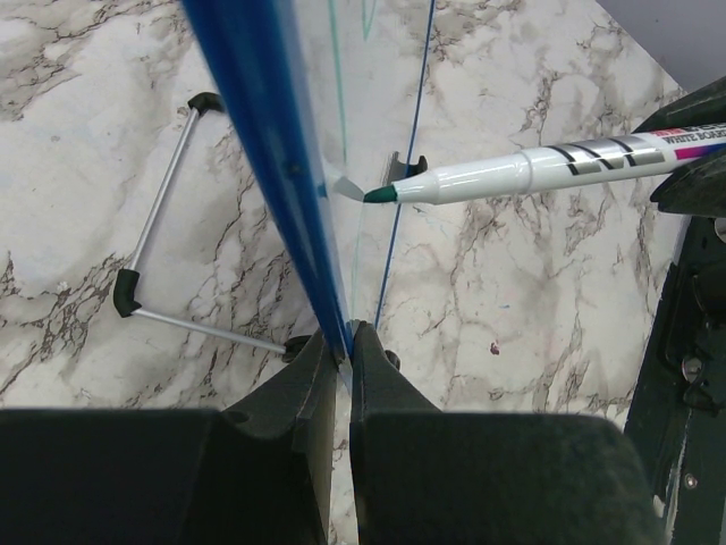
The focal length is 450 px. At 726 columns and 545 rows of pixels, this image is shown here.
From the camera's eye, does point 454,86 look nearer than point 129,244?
No

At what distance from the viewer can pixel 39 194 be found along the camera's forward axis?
24.4 centimetres

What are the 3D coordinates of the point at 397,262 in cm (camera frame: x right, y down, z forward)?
(2.2, -1.1, 32.2)

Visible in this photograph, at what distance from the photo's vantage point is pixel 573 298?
1.247 ft

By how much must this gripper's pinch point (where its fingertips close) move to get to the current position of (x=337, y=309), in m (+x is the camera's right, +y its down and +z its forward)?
(0.001, -0.013, -0.059)

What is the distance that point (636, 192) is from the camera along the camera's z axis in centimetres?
45.3

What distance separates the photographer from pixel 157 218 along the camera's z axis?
266 millimetres

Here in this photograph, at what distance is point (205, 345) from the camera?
0.848ft

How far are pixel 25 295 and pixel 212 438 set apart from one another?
0.256m

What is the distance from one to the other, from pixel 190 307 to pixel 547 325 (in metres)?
0.271

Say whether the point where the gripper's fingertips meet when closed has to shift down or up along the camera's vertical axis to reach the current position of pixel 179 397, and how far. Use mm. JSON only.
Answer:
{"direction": "down", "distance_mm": 48}

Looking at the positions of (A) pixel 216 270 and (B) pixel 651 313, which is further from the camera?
(B) pixel 651 313

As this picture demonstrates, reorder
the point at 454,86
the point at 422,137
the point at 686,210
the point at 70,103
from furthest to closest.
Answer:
1. the point at 454,86
2. the point at 422,137
3. the point at 70,103
4. the point at 686,210

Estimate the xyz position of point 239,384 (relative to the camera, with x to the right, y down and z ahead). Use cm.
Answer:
(-7.4, 6.2, 26.0)

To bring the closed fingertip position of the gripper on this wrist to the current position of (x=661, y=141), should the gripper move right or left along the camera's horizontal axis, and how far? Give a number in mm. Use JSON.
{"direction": "right", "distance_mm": 74}

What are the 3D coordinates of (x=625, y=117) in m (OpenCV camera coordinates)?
(0.281, -0.174, 0.478)

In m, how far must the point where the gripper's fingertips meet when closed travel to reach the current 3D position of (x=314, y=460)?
0.076

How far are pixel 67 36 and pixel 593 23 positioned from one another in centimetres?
51.9

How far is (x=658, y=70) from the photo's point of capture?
0.529 m

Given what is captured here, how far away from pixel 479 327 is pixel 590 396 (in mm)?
117

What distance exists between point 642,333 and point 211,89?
1.356 ft

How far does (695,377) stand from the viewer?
403 millimetres

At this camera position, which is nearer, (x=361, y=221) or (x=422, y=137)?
(x=361, y=221)

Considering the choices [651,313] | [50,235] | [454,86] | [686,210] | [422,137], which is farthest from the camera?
[651,313]

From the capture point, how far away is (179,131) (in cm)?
28.4

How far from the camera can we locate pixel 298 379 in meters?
0.094

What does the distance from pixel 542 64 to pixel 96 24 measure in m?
0.391
